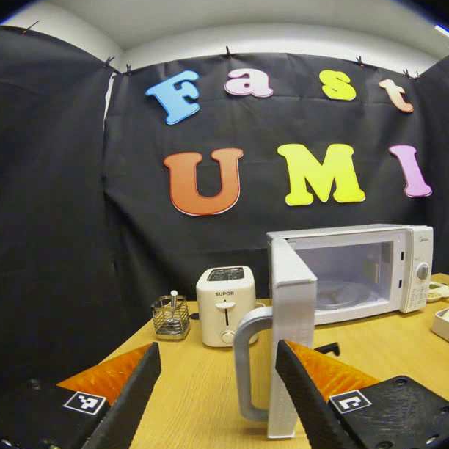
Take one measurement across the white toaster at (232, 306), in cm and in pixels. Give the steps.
Real size ≈ 11.0 cm
Edge pixels: (198, 308), (255, 305)
Apparent size = √((255 − 198)² + (308 − 305)²) = 57 px
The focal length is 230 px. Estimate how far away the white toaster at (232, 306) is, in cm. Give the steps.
Distance = focal length × real size / apparent size = 230 × 11.0 / 57 = 44.4 cm
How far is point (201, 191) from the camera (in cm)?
84.1
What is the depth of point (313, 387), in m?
0.084
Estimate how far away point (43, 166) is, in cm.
56.0
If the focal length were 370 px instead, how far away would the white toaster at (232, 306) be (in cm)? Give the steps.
Distance = focal length × real size / apparent size = 370 × 11.0 / 57 = 71.4 cm
